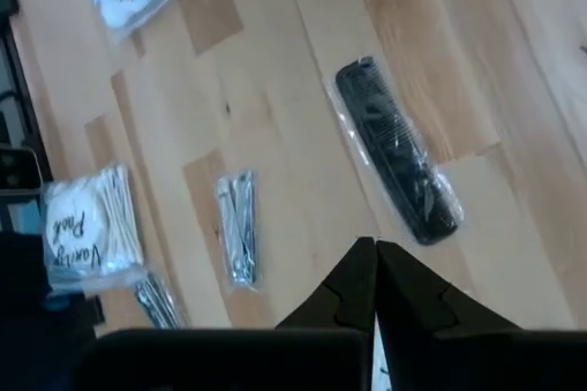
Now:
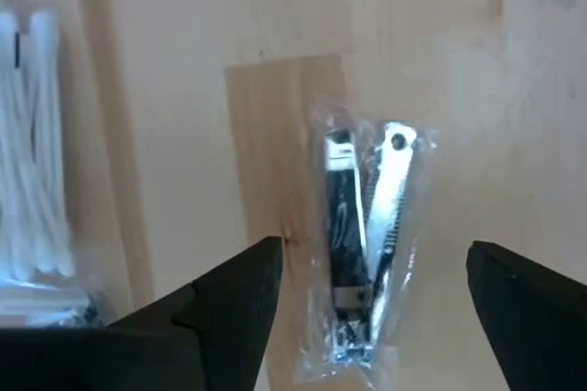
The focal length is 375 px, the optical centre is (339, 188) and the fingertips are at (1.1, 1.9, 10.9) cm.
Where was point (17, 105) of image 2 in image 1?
[116, 201]
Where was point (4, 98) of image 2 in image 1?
[112, 200]
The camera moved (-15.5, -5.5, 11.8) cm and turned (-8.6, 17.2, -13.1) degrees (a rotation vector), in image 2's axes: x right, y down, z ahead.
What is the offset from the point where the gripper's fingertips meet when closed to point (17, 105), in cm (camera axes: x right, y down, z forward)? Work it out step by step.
In image 1: (116, 201)
Lens distortion: small
Without the rotation = (116, 201) rotated by (8.6, -17.2, 13.1) degrees = (-71, 58)
Disparity in x = -71 − 17 = -88 px
Pixels from centre = -71 − 339 = -410 px
Depth = (focal length × move right − pixels from centre × move ahead) ÷ disparity = (375 × (-15.5) − (-410) × 11.8) ÷ (-88) = (-5812.5 − (-4838)) ÷ (-88) = -974.5 ÷ (-88) = 11.1 cm
Right of the camera = (x − centre x) × depth ÷ focal length = (17 − 339) × 11.1 ÷ 375 = -9.5 cm
Down from the camera = (y − centre y) × depth ÷ focal length = (105 − 188) × 11.1 ÷ 375 = -2.5 cm
Offset = (right, down, depth) − fingertips = (-9.5, -2.5, 11.1) − (1.1, 1.9, 10.9) = (-10.6, -4.4, 0.2) cm
Between the fingers? no
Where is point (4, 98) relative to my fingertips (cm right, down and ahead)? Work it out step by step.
In image 1: (112, 200)
Lens distortion: small
Without the rotation = (112, 200) rotated by (8.6, -17.2, 13.1) degrees = (-78, 55)
Disparity in x = -78 − 4 = -82 px
Pixels from centre = -78 − 339 = -417 px
Depth = (focal length × move right − pixels from centre × move ahead) ÷ disparity = (375 × (-15.5) − (-417) × 11.8) ÷ (-82) = (-5812.5 − (-4920.6)) ÷ (-82) = -891.9 ÷ (-82) = 10.9 cm
Right of the camera ≈ -9.9 cm
Down from the camera ≈ -2.6 cm
Offset = (right, down, depth) − fingertips = (-9.9, -2.6, 10.9) − (1.1, 1.9, 10.9) = (-11.0, -4.5, 0.0) cm
Between the fingers? no
